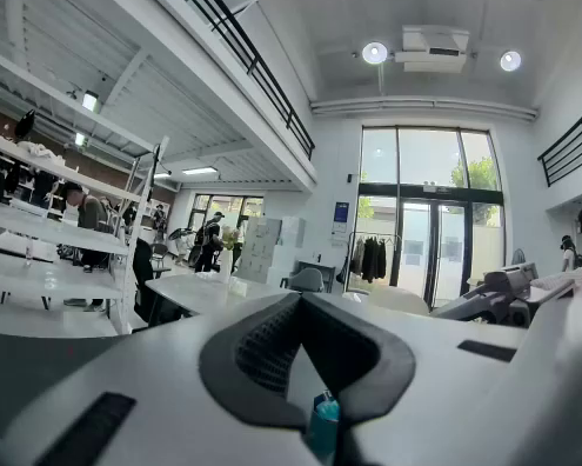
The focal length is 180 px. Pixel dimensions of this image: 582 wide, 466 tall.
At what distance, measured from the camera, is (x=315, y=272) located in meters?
2.293

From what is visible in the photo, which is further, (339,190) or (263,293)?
(339,190)

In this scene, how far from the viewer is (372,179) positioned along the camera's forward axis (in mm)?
3871

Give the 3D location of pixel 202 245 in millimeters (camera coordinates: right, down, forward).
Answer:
(-1838, 286, 3556)

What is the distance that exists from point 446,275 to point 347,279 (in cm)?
217.7

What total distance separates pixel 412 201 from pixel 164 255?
6.020m

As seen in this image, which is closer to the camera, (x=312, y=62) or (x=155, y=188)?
(x=312, y=62)

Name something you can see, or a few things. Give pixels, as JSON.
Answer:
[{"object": "windows", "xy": [428, 179]}]

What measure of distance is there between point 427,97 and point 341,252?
416.3cm

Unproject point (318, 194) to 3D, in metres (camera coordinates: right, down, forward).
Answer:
(0.640, -0.901, 4.104)

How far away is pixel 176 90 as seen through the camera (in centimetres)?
163.5

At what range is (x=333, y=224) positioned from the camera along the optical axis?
386.7 centimetres

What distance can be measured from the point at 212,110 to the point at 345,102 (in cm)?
342.6

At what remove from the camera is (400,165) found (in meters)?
3.651

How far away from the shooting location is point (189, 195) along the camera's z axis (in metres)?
5.611

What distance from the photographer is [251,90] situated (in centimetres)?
169.7

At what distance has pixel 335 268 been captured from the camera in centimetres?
369.9

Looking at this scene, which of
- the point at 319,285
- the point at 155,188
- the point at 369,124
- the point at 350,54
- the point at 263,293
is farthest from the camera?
the point at 155,188
